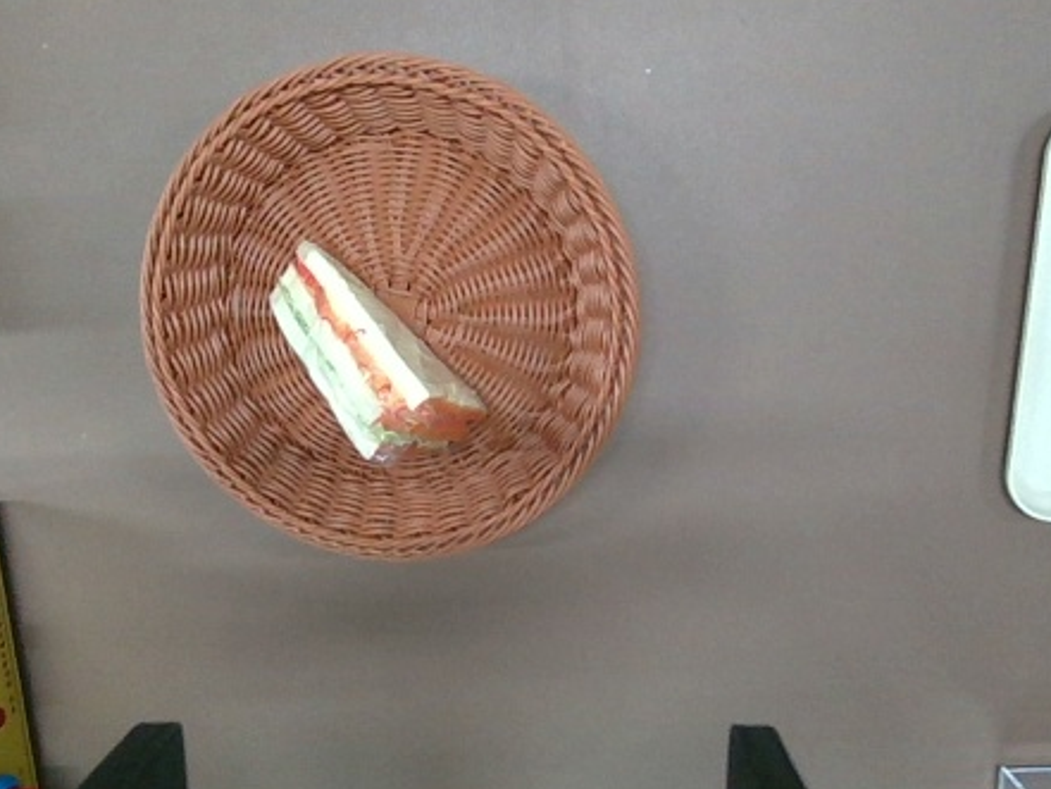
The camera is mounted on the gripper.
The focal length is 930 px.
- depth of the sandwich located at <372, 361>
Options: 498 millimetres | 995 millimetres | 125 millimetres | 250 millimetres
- 498 millimetres
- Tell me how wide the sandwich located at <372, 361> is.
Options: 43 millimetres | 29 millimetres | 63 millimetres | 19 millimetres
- 63 millimetres
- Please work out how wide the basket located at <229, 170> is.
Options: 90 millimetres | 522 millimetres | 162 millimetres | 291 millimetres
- 291 millimetres
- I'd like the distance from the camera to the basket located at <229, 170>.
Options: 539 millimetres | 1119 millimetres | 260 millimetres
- 539 millimetres
